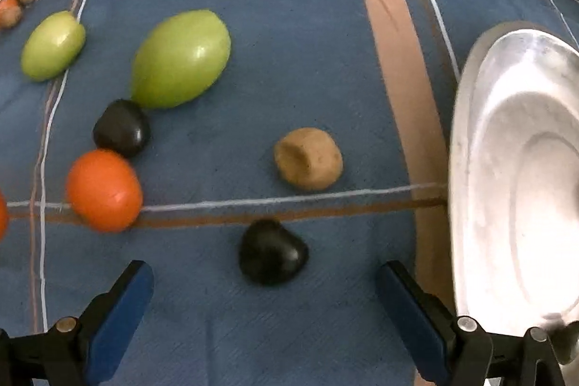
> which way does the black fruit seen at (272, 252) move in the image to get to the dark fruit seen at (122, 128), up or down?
Up.
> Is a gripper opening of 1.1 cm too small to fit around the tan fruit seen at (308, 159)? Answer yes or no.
Yes.
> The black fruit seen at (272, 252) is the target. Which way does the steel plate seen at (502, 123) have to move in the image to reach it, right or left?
Left.
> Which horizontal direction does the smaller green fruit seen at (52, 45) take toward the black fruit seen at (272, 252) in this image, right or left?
Right.
